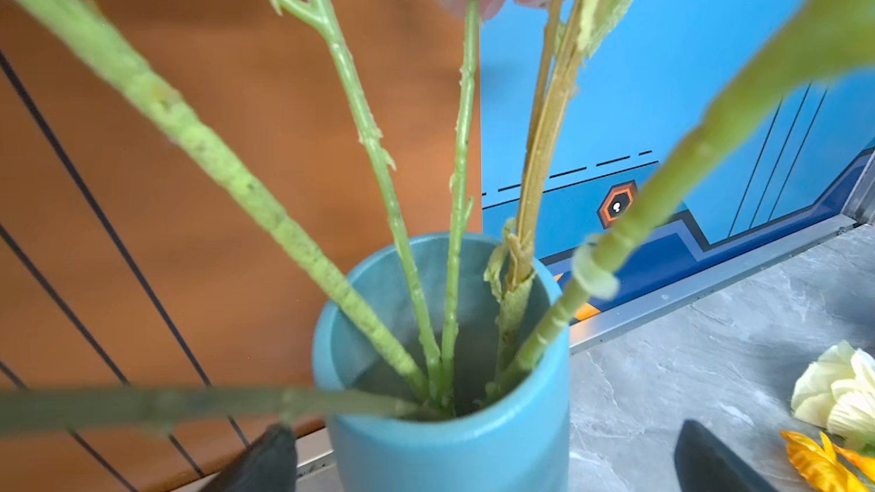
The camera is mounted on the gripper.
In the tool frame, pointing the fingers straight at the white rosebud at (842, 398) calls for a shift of 0.258 m right and 0.144 m down.
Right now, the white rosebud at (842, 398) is 0.324 m from the gripper tips.
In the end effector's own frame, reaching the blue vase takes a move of 0.006 m left, 0.008 m down and 0.005 m back.
